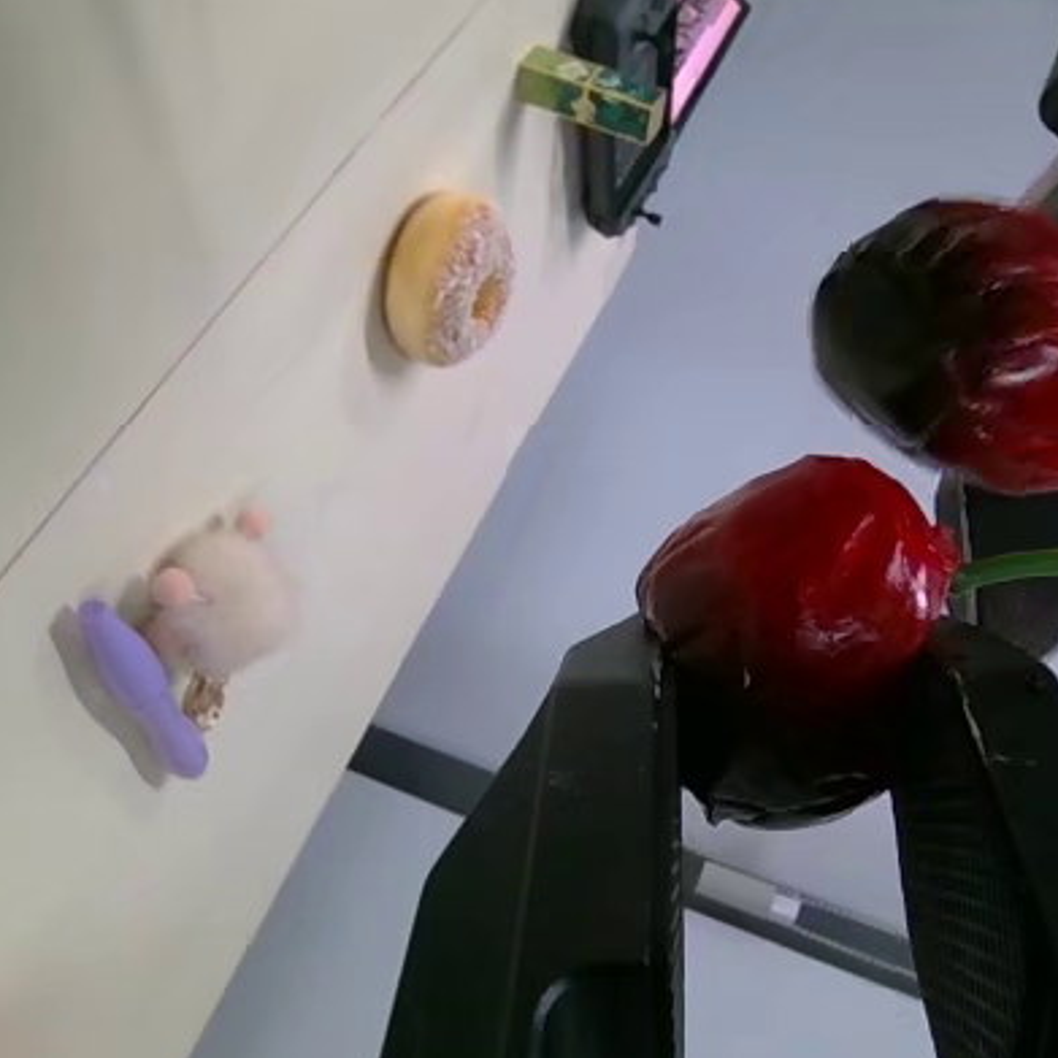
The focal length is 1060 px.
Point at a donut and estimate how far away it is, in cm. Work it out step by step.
Location: (453, 263)
Opposite edges: (449, 193), (449, 363)
Span in the image = 363 - 193 = 170 px
Physical span ~ 7.2 cm
Distance from the camera = focal length * physical span / span in the image = 1060 * 7.2 / 170 = 44.9 cm
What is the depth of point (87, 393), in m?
0.288
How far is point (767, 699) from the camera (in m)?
0.083
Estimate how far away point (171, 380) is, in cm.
32.4
